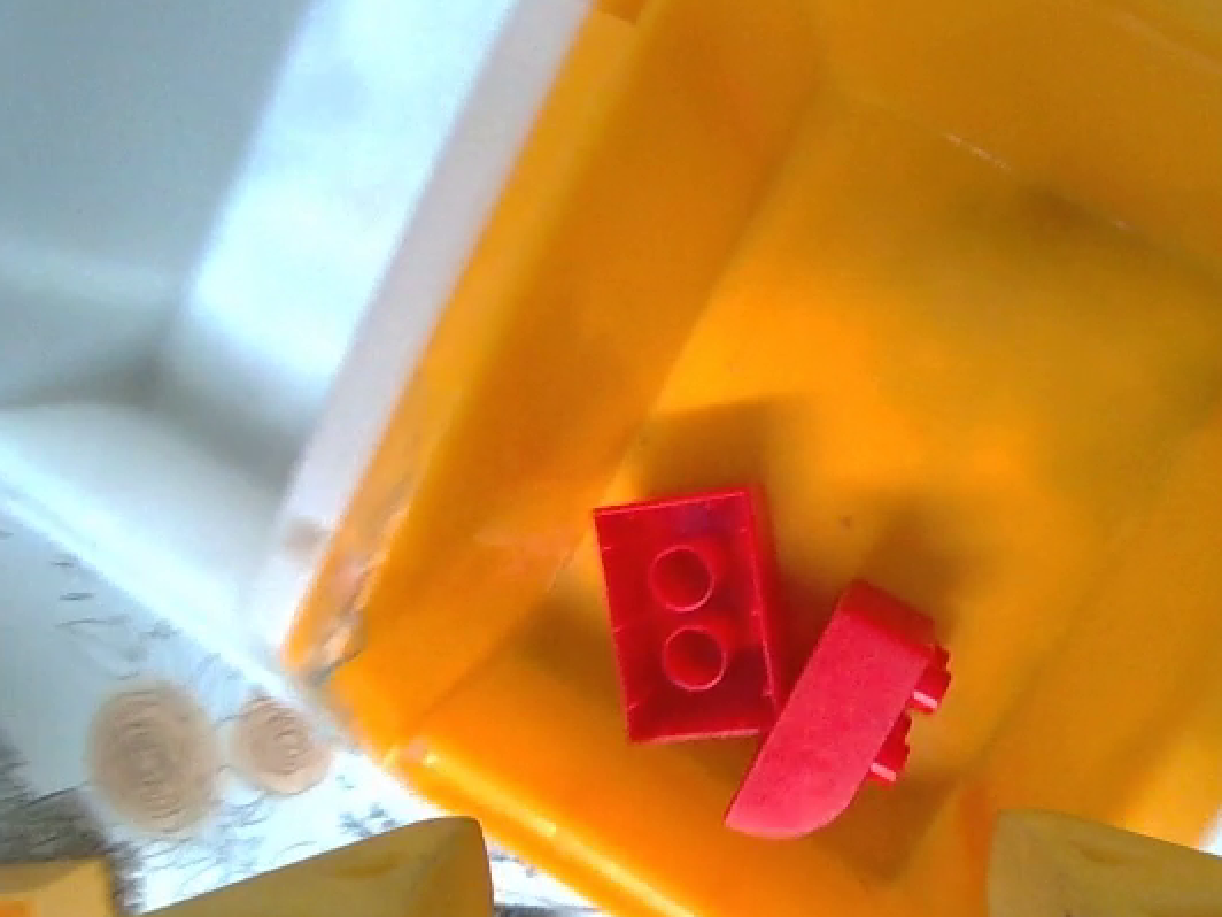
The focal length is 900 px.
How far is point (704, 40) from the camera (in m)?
0.130
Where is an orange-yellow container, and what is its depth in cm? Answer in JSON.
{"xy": [1046, 272], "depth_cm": 17.7}
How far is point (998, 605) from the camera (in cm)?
18.4
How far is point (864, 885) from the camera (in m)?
0.188
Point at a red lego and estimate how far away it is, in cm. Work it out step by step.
Location: (876, 665)
Endpoints: (788, 699), (903, 762)
Size in the image = sqrt((903 - 788)^2 + (762 - 699)^2) = 131 px
Actual size ≈ 2.4 cm
Distance = focal length * actual size / size in the image = 900 * 2.4 / 131 = 16.5 cm
